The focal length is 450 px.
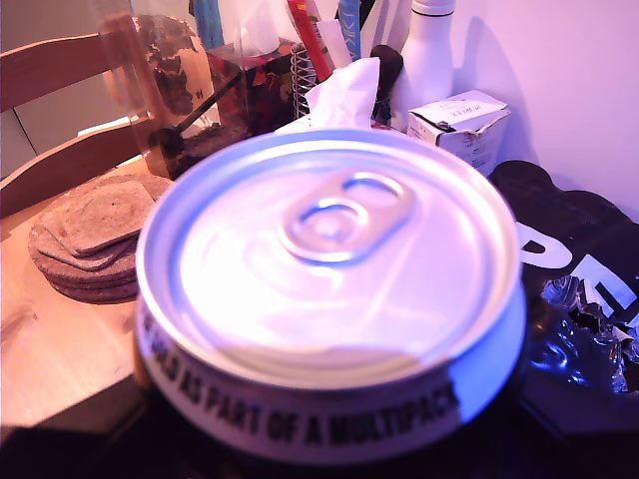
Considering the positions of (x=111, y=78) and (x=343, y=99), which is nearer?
(x=343, y=99)

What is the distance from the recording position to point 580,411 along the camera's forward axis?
0.273ft

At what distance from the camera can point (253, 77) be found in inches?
24.98

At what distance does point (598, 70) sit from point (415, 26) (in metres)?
0.18

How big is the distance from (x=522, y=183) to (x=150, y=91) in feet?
1.47

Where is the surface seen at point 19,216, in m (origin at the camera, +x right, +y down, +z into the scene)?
(-0.397, -0.034, 0.588)

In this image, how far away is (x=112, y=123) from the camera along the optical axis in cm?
70.7

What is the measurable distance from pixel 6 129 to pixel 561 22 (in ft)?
5.72

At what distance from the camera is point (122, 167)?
656 mm

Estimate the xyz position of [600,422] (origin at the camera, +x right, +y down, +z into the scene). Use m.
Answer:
(0.048, 0.032, 0.079)

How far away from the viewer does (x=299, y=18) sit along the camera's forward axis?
490mm

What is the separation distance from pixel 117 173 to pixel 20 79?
15.9 centimetres

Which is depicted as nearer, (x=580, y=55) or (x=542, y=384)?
(x=542, y=384)

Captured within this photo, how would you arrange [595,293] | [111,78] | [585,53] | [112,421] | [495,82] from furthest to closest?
[111,78] > [495,82] > [585,53] > [595,293] > [112,421]

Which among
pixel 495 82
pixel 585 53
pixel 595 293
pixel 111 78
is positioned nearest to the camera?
pixel 595 293

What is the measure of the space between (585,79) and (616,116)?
0.143 feet

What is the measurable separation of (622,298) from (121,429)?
377 millimetres

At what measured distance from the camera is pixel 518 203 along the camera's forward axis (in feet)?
1.37

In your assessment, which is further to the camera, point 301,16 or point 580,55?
point 301,16

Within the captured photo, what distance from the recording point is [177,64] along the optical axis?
56.9 cm

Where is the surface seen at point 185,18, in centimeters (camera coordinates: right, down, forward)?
(-16.9, -26.9, 54.6)

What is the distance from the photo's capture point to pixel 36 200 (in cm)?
61.1

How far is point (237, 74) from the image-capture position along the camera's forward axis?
0.62 metres
